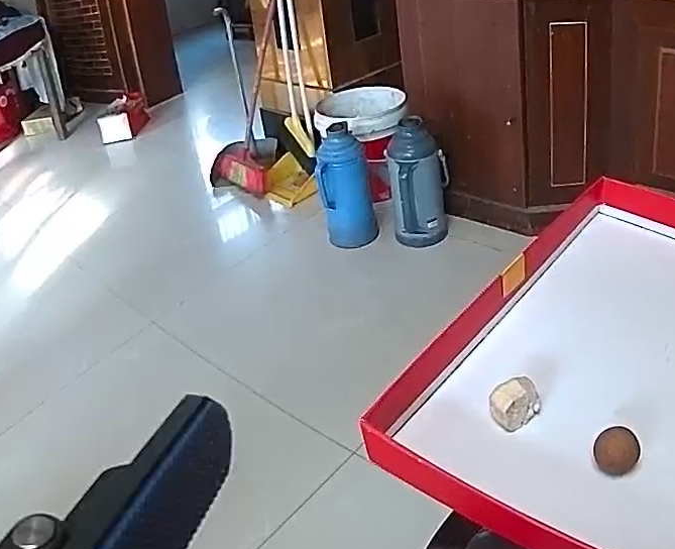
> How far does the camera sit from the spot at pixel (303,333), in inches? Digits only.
63.1
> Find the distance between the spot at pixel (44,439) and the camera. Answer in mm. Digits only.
1412
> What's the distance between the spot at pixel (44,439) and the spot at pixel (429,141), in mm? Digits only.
1307
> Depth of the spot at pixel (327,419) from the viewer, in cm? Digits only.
135.1
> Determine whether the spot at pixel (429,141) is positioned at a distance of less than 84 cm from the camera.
no
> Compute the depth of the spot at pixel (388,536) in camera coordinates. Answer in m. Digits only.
1.082
